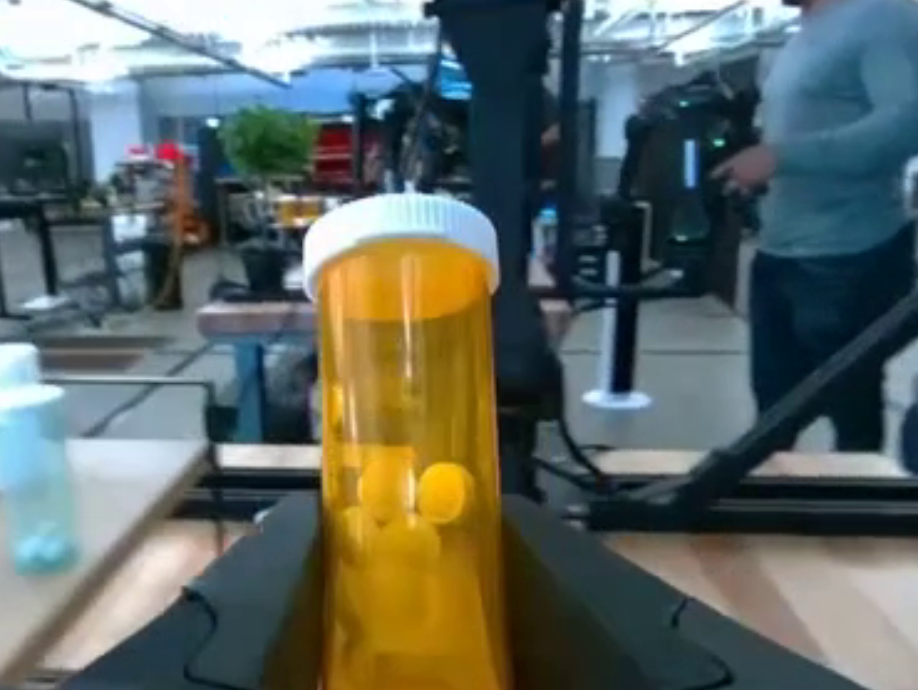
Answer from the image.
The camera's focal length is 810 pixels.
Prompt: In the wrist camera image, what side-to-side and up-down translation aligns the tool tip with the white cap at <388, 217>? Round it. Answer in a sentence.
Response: Lining up the fingers on the white cap at <388, 217> means moving them 0.01m to the left and 0.04m up.

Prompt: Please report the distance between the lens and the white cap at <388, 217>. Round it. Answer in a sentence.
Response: The camera sees the white cap at <388, 217> at a depth of 0.10m.

